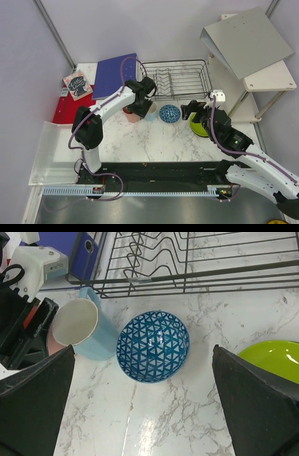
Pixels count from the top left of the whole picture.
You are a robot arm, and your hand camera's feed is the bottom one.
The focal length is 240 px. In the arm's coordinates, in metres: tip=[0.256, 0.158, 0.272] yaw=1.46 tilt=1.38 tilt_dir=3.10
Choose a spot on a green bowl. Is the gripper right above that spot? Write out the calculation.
Green bowl: at (296, 365)
Going straight down, the gripper lands at: (202, 412)
Gap right in the picture ≈ 0.138 m
Gap up in the picture ≈ 0.050 m
Picture right, in the arm's axes = (cos(yaw), sin(yaw)) = (cos(1.46), sin(1.46)) = (0.111, 0.994)
Picture up, in the arm's axes = (-sin(yaw), cos(yaw)) = (-0.994, 0.111)
Move = gap right × picture right + gap up × picture up = 0.138 × (0.111, 0.994) + 0.050 × (-0.994, 0.111) = (-0.034, 0.143) m
Target = tip + move = (0.256, 0.158) + (-0.034, 0.143) = (0.222, 0.301) m
Distance to move = √((-0.034)² + 0.143²) = 0.147 m
Lined up (within 0.02 m)? 0.147 ≥ 0.02, so no
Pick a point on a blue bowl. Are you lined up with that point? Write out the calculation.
Blue bowl: at (153, 347)
Going straight down, the gripper lands at: (202, 412)
Gap right in the picture ≈ -0.069 m
Gap up in the picture ≈ 0.110 m
Picture right, in the arm's axes = (cos(yaw), sin(yaw)) = (cos(1.46), sin(1.46)) = (0.111, 0.994)
Picture up, in the arm's axes = (-sin(yaw), cos(yaw)) = (-0.994, 0.111)
Move = gap right × picture right + gap up × picture up = -0.069 × (0.111, 0.994) + 0.110 × (-0.994, 0.111) = (-0.117, -0.056) m
Target = tip + move = (0.256, 0.158) + (-0.117, -0.056) = (0.139, 0.102) m
Distance to move = √((-0.117)² + (-0.056)²) = 0.130 m
Lined up (within 0.02 m)? 0.130 ≥ 0.02, so no
